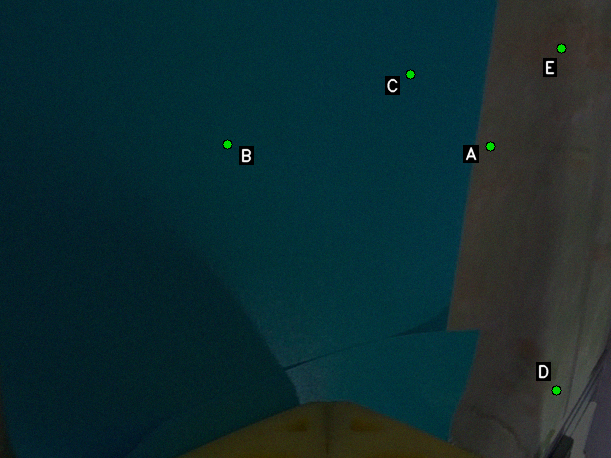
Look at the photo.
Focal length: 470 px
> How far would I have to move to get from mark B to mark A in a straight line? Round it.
They're about 9 cm apart.
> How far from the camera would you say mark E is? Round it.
Somewhere near 16 cm.
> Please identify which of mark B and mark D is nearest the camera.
It looks like mark B is nearer.
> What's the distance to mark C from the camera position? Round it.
It's about 10 cm away.
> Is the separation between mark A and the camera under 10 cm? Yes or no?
no
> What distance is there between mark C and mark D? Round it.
I get 32 cm.
